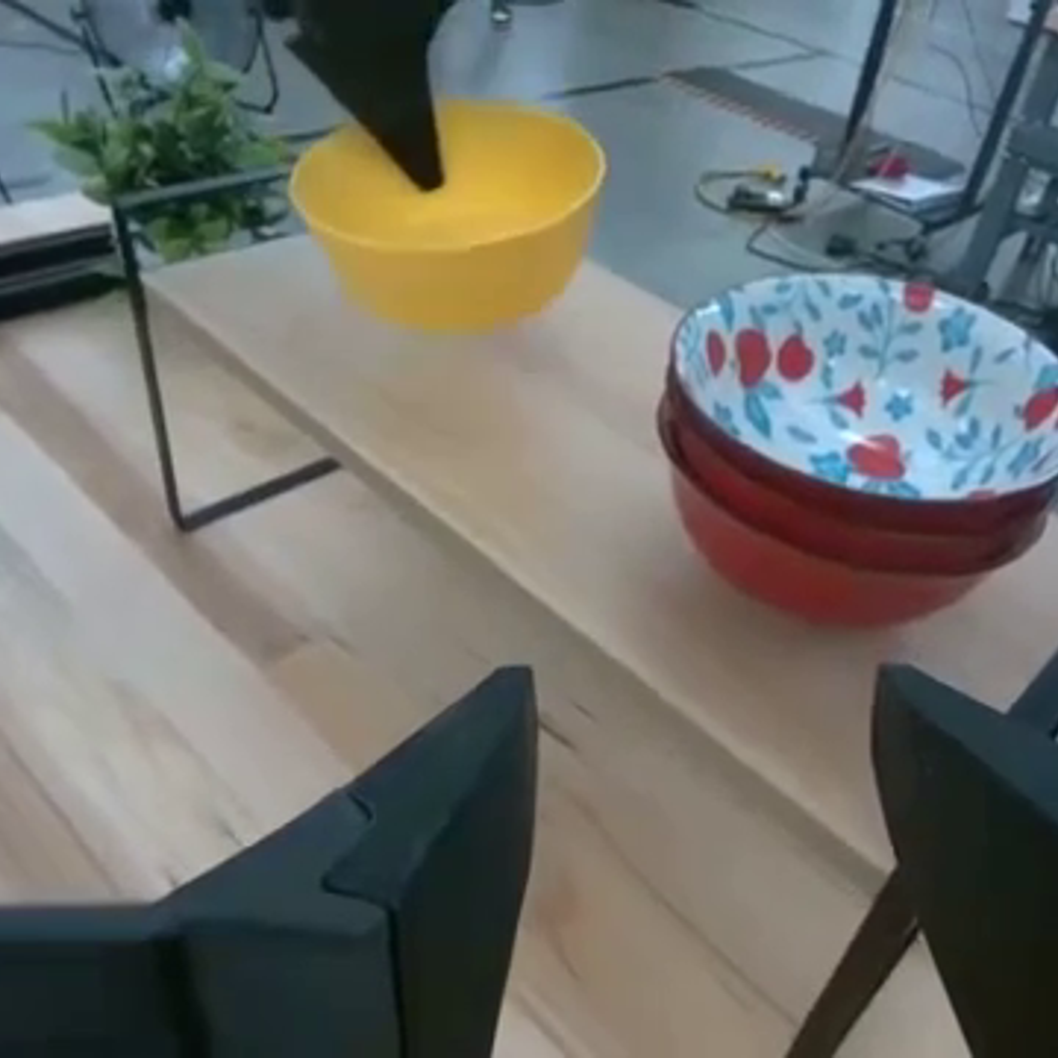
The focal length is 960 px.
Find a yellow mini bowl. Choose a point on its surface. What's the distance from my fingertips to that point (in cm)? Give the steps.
Where the fingertips would meet: pixel (707, 697), depth ≈ 10.9 cm
Yellow mini bowl: pixel (456, 260), depth ≈ 32.7 cm
Ahead = object depth − fingertip depth = 32.7 − 10.9 = 21.8 cm
Right of the fingertips ≈ -6.5 cm
Down from the fingertips ≈ -11.3 cm
Total distance = √(ahead² + right² + down²) = √(21.8² + (-6.5)² + (-11.3)²) = 25.4 cm
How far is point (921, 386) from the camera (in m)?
0.32
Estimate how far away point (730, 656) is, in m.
0.29
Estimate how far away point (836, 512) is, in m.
0.24
